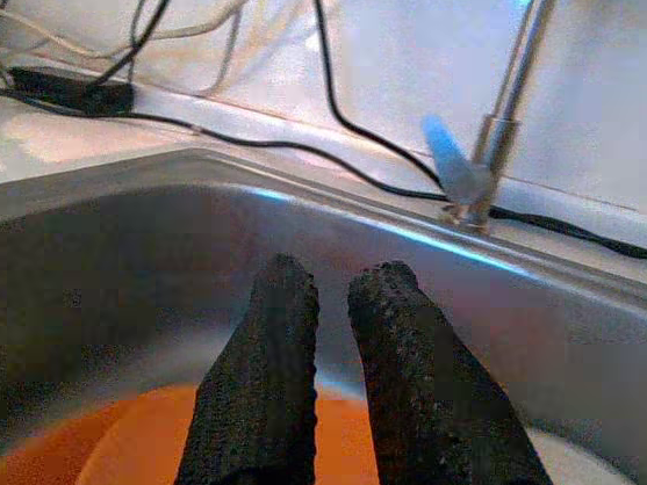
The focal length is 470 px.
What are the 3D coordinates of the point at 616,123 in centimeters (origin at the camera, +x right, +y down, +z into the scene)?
(22.8, -9.3, 37.1)

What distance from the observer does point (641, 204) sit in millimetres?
385

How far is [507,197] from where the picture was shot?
0.412m

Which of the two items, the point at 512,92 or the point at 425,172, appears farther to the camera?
the point at 425,172

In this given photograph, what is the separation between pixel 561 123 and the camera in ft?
1.265

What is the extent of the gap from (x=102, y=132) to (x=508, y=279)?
390mm

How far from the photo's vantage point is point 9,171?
320 millimetres

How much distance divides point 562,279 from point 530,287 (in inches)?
0.93

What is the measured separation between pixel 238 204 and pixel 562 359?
27.0 centimetres

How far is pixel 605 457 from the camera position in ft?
1.047

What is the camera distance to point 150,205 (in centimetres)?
35.5

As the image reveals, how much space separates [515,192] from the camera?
0.410 meters

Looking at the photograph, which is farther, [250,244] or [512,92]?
[250,244]

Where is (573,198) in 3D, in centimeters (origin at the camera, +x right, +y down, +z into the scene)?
(20.9, -3.7, 39.7)

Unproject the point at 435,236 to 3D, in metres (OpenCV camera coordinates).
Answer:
(0.084, -0.005, 0.354)

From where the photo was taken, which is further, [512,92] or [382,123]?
[382,123]

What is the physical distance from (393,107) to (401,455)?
1.334 ft

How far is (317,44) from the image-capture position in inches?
17.45

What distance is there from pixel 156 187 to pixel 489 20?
30.0cm

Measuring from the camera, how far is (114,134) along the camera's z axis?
448 mm

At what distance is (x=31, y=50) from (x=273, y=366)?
2.241 ft

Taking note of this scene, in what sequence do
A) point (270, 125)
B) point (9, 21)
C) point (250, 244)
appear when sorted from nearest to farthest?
1. point (250, 244)
2. point (270, 125)
3. point (9, 21)

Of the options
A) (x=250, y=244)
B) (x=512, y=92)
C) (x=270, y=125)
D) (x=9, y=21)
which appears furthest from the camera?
(x=9, y=21)
